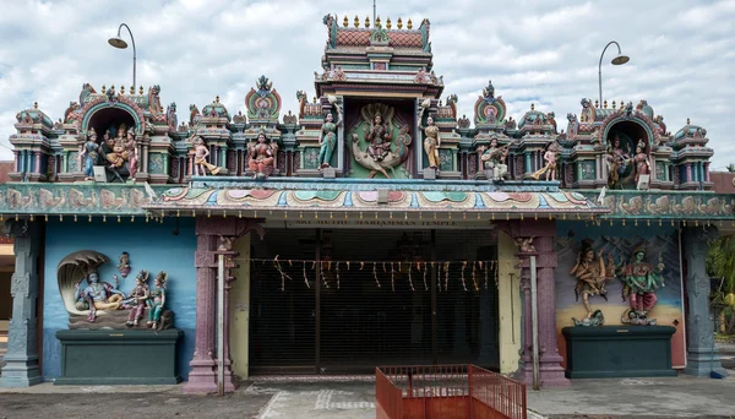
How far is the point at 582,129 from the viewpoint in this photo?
15.3 m

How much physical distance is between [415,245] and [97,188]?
7383 mm

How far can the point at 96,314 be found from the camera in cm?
1336

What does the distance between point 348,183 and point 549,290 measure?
513 centimetres

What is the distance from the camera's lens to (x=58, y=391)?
12453 mm

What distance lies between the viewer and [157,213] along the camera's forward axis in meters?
12.2

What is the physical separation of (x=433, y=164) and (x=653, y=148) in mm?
5744

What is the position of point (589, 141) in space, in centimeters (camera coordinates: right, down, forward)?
(565, -173, 1516)

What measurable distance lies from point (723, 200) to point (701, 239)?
116cm

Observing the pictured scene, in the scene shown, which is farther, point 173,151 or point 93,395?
point 173,151

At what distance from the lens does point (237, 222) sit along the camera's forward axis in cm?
1284

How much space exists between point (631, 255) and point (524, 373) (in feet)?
14.0

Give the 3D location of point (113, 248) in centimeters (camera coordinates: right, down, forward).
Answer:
(-590, 90, 1385)

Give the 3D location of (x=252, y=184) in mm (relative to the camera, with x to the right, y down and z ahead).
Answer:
(-2608, -572, 13594)

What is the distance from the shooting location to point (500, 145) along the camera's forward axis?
15008mm

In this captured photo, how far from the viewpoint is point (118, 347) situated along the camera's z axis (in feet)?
43.0

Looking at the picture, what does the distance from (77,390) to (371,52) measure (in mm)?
10303

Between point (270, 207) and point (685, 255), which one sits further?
point (685, 255)

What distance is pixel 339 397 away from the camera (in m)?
11.6

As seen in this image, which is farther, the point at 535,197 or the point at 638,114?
the point at 638,114

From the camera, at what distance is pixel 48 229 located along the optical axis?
45.6ft
